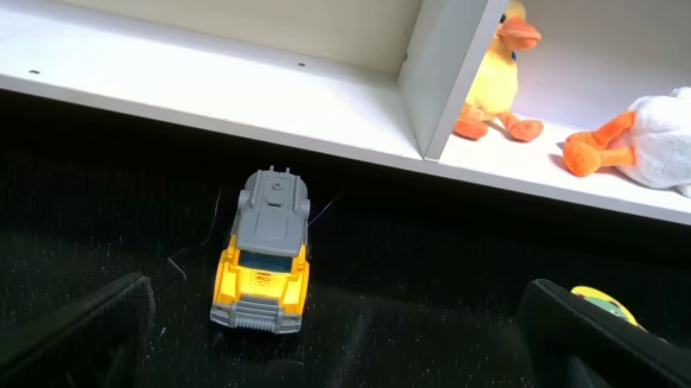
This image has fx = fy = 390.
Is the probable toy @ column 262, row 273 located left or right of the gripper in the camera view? Left.
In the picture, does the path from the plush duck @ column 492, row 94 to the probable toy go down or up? Down.
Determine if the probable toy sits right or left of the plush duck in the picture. Left.
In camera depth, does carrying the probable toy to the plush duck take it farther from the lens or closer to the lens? Farther.
